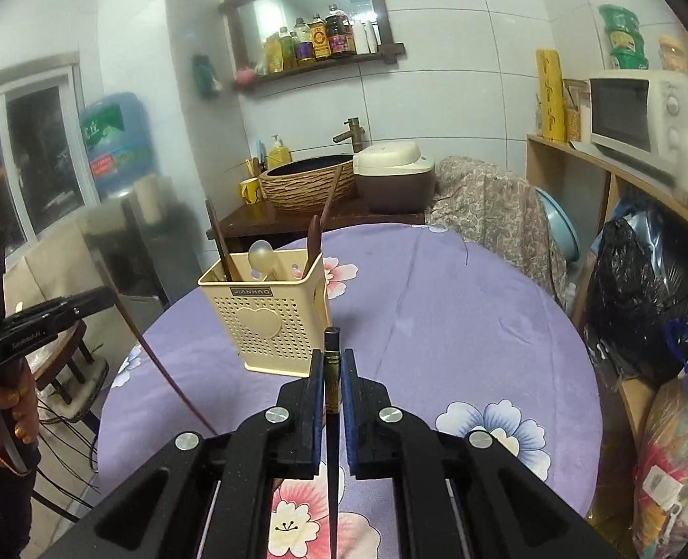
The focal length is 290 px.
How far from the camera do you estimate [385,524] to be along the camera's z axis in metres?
0.196

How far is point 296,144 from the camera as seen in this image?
4.026 ft

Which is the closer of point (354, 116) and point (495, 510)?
point (495, 510)

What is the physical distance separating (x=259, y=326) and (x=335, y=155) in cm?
97.1

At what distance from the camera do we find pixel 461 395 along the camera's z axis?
0.303m

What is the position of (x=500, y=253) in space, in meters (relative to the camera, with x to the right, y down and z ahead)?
(0.473, -0.079, 0.791)

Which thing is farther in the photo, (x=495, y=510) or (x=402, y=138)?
(x=402, y=138)

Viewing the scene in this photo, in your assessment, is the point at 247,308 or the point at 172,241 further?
the point at 172,241

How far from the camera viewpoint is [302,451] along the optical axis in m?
0.061

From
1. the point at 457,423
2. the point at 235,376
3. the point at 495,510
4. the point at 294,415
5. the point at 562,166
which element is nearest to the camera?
the point at 495,510

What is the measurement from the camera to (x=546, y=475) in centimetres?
19.0

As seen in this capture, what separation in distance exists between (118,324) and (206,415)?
1.115 meters

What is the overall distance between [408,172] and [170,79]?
936 millimetres

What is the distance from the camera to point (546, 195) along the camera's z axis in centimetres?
84.0

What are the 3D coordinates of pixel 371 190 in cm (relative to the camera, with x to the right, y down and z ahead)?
(8.0, -25.4, 80.6)

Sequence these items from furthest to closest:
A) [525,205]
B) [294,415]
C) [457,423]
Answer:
[525,205] → [457,423] → [294,415]

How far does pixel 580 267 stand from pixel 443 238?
771 mm

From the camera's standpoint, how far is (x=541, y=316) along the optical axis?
1.226 ft

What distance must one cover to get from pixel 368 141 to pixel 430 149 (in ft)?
0.870

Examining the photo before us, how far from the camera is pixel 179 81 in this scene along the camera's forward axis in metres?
0.773

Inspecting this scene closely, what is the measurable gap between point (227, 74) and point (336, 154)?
2.197 feet

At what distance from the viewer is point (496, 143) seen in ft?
3.370

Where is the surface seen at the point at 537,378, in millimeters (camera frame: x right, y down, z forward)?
(244, 122, 291)
